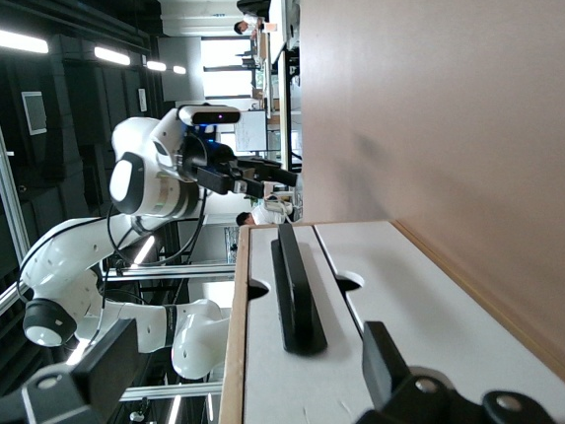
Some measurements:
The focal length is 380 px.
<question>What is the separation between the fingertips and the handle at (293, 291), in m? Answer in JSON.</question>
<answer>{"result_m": 0.097}</answer>
